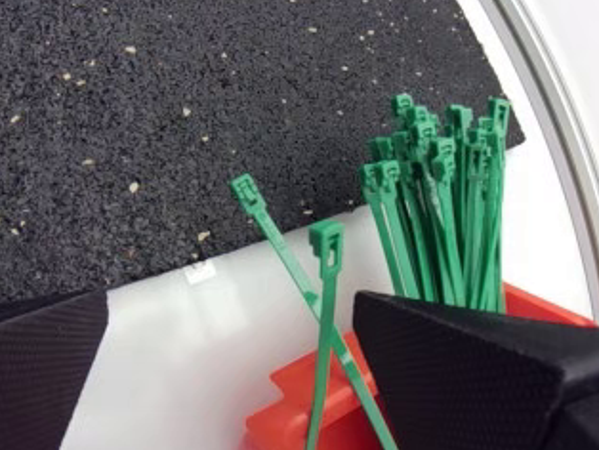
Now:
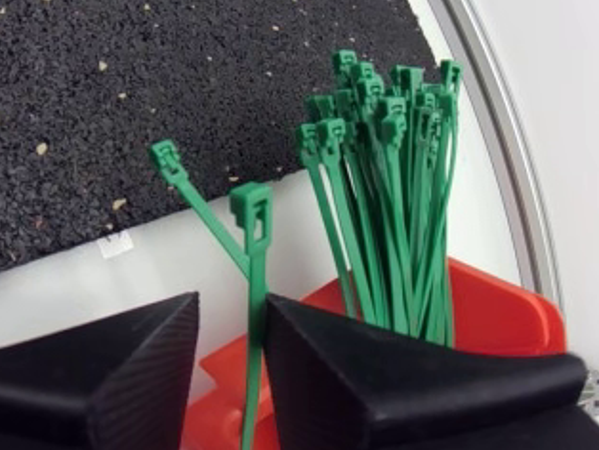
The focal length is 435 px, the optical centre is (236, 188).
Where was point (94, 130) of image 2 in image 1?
[180, 170]
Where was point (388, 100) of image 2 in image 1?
[439, 140]
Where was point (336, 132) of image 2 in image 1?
[391, 173]
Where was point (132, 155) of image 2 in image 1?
[215, 192]
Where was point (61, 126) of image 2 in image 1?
[151, 167]
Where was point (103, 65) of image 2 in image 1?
[187, 111]
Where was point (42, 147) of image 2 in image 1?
[134, 186]
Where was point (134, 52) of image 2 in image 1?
[214, 98]
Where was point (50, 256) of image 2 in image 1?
[141, 281]
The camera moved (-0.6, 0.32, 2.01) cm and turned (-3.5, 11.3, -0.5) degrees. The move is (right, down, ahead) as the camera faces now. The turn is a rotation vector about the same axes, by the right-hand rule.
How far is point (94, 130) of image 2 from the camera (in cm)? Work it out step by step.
Match in image 1: (180, 170)
Lens distortion: too large to triangulate
Depth by eye ≈ 17.1 cm
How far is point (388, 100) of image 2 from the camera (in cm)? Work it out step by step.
Match in image 1: (439, 140)
Lens distortion: too large to triangulate
Depth by eye ≈ 13.4 cm
